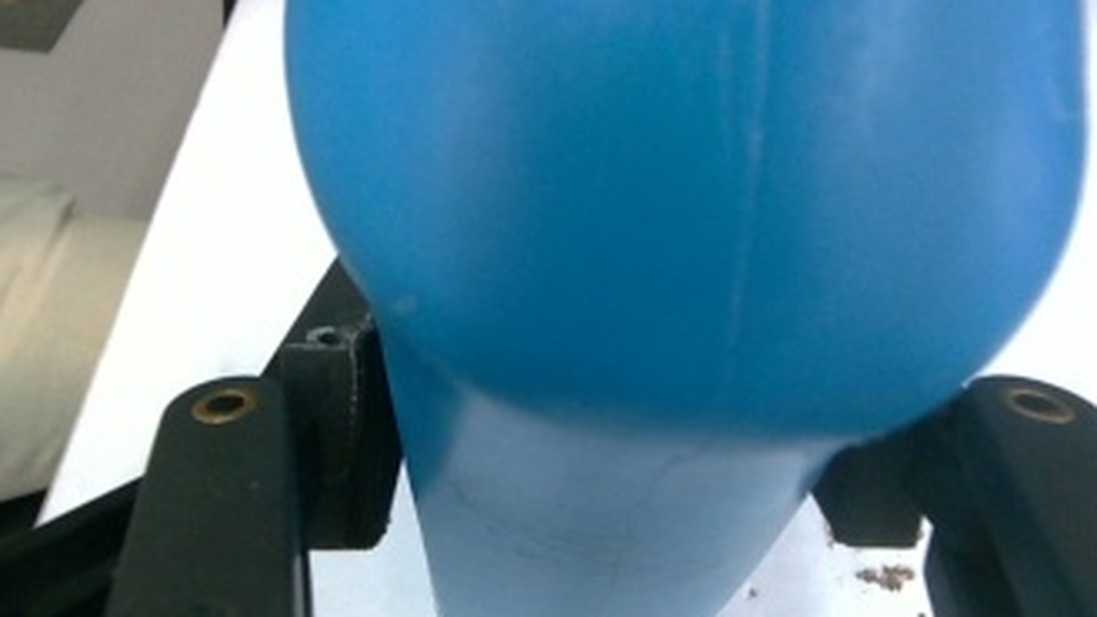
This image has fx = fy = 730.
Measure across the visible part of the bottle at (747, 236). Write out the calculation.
Actual size: about 5.5 cm
Edge pixels: (331, 236), (1068, 236)
Size in the image = 1068 - 331 = 737 px
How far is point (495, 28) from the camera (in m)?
0.046
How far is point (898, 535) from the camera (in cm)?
8.0
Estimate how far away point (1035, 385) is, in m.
0.074
